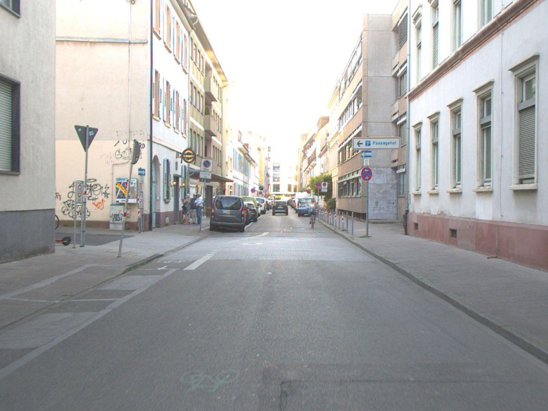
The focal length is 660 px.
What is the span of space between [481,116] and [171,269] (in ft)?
30.9

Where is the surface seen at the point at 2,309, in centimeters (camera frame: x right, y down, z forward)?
(-394, 144, 982)

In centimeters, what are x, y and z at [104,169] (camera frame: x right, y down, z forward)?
(-753, -151, 2974)

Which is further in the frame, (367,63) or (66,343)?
(367,63)

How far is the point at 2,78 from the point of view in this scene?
14.6 m

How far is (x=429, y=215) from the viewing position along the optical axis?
24.2 meters

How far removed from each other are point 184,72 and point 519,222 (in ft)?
92.9

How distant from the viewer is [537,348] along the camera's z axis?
7.00 metres

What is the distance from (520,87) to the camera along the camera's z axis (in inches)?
591

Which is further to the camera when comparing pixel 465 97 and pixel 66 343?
pixel 465 97

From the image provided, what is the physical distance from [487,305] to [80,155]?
2371 centimetres

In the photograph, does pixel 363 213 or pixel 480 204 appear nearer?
pixel 480 204

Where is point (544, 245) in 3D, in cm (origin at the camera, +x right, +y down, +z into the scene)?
(559, 80, 1327)

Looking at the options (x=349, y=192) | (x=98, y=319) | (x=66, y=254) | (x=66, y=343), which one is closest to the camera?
(x=66, y=343)

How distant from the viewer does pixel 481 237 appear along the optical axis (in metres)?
17.6

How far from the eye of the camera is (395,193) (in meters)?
45.8

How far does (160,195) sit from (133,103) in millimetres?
4989

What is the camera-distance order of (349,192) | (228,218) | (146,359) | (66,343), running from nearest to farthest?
(146,359) < (66,343) < (228,218) < (349,192)

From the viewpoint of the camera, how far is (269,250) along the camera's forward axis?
2051 centimetres

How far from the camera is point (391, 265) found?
53.3 ft

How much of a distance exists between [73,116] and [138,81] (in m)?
3.26

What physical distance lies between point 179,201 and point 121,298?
27.5 metres

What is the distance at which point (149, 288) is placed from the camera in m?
12.0
